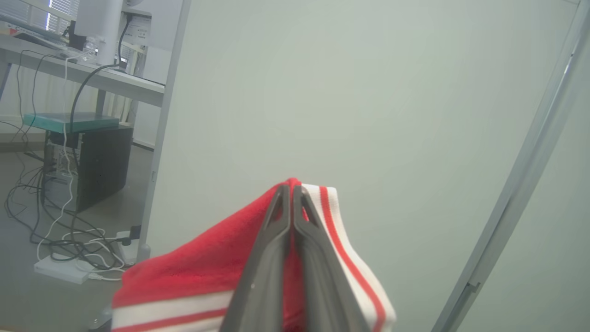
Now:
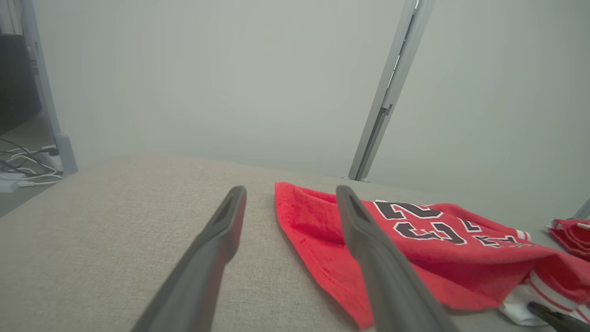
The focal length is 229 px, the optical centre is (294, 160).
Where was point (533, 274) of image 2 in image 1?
out of view
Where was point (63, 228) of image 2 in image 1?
out of view
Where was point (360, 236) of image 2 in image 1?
on the gripper
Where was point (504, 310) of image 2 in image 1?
out of view
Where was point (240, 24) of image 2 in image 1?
[338, 186]
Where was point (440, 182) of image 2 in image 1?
out of view
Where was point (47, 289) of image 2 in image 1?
out of view
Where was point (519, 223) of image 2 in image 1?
out of view
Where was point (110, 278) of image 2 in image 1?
out of view
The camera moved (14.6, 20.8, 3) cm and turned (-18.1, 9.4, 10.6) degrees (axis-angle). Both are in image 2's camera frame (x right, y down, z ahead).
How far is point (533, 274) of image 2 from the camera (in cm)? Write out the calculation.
Match in image 1: out of view, so can't triangulate
Depth by eye: about 21.1 cm
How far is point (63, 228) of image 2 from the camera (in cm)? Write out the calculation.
Match in image 1: out of view, so can't triangulate
Depth by eye: about 24.2 cm
